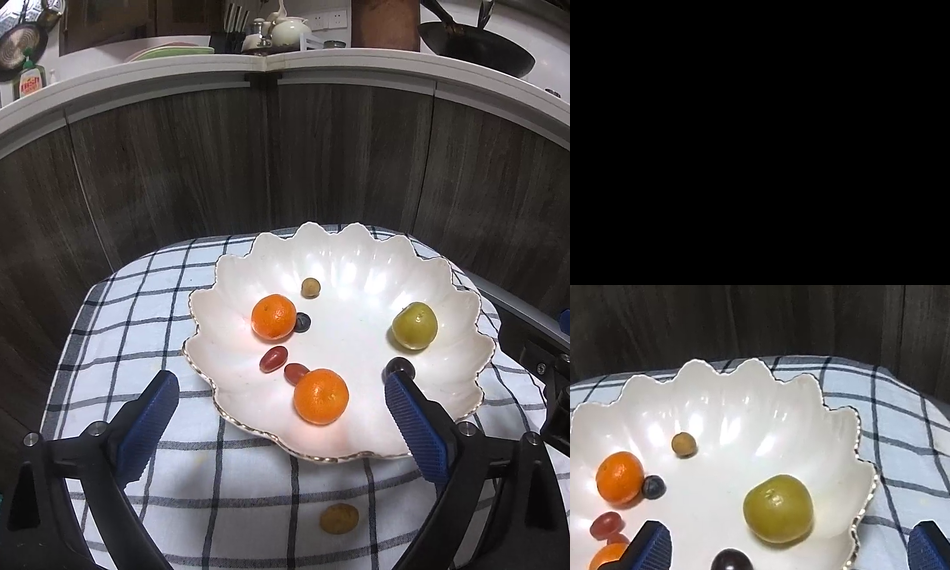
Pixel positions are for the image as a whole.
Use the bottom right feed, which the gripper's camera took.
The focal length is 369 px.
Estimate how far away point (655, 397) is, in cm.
34.5
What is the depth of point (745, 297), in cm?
66.4
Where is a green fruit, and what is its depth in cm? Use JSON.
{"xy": [779, 508], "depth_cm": 23.4}
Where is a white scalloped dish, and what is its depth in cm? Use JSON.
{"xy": [725, 400], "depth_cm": 34.5}
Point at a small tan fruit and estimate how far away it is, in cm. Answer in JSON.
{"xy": [684, 445], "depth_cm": 32.9}
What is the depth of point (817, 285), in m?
0.518
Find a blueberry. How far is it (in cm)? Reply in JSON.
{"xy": [653, 488], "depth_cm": 29.5}
